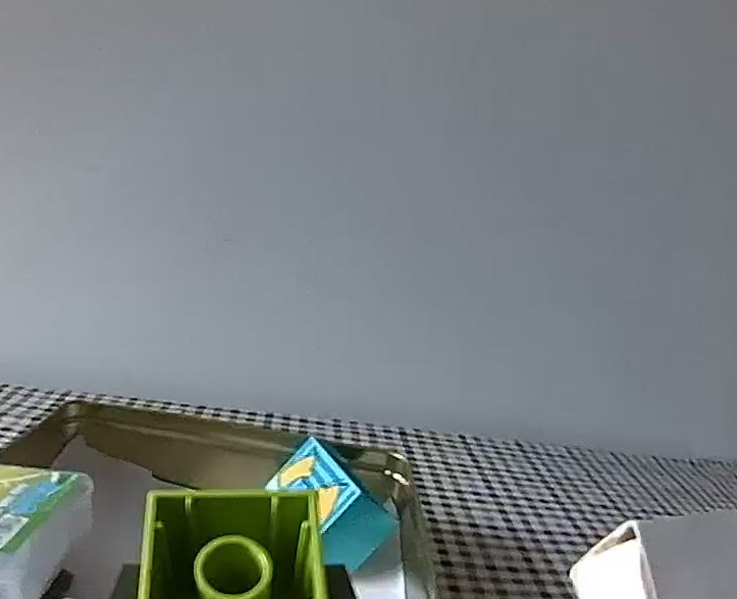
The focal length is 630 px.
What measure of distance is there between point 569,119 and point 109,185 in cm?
39.0

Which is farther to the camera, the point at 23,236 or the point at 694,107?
the point at 694,107

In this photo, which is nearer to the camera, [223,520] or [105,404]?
[223,520]

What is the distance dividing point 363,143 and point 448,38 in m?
0.120

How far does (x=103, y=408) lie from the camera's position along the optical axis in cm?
31.4

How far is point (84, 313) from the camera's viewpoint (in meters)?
0.473

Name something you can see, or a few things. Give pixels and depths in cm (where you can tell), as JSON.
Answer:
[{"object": "green building block", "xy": [232, 597], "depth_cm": 8.9}, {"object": "teal carton", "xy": [330, 500]}]

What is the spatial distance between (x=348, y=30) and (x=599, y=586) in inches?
17.85

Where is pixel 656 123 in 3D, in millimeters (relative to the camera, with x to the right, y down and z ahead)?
(278, -175, 534)

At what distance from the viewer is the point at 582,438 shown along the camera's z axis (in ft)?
1.873

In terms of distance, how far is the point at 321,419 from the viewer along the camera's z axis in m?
0.506

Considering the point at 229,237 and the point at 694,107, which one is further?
the point at 694,107

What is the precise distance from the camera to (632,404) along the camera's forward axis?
0.576 metres

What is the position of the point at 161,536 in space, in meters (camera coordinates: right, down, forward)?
(-0.036, 0.041, 0.099)

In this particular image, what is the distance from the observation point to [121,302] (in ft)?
1.568

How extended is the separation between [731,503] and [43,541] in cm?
57.7

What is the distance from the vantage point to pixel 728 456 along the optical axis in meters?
0.616

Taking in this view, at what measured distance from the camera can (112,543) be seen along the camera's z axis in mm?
249
